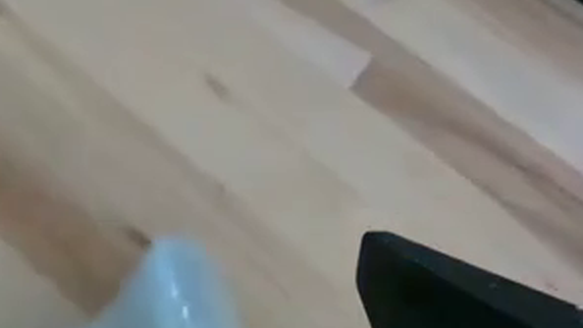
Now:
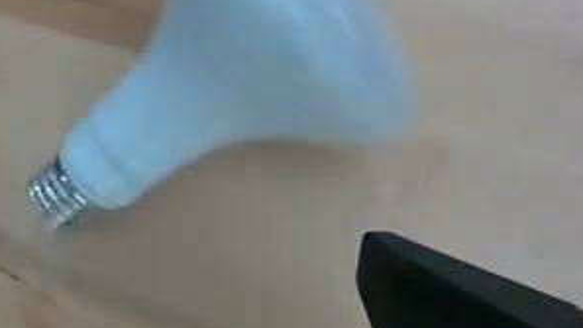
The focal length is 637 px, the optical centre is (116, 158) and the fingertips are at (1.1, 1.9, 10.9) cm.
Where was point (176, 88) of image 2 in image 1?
out of view
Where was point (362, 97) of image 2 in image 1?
out of view
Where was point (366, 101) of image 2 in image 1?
out of view
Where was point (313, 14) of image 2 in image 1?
out of view
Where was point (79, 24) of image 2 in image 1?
[46, 264]
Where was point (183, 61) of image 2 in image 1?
out of view
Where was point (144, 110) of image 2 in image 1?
out of view
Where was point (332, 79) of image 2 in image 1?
out of view
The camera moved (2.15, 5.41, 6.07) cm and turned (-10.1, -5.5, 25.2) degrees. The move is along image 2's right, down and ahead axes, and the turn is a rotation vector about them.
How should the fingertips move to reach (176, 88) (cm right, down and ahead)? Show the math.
Same point in image 1: out of view, so can't triangulate
Depth by eye ≈ 19.4 cm
Right of the camera = (x − centre x) × depth / focal length = (176 − 116) × 19.4 / 637 = 1.8 cm
Down from the camera = (y − centre y) × depth / focal length = (88 − 158) × 19.4 / 637 = -2.1 cm
Offset = (right, down, depth) − fingertips = (1.8, -2.1, 19.4) − (1.1, 1.9, 10.9) = (0.7, -4.0, 8.5) cm
Would the fingertips close on that exact spot? no
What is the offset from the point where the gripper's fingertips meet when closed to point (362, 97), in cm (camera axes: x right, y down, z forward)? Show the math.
Same point in image 1: out of view, so can't triangulate
Depth by eye ≈ 16.6 cm
Right of the camera = (x − centre x) × depth / focal length = (362 − 116) × 16.6 / 637 = 6.4 cm
Down from the camera = (y − centre y) × depth / focal length = (97 − 158) × 16.6 / 637 = -1.6 cm
Offset = (right, down, depth) − fingertips = (6.4, -1.6, 16.6) − (1.1, 1.9, 10.9) = (5.3, -3.5, 5.7) cm
Would the fingertips close on that exact spot? no
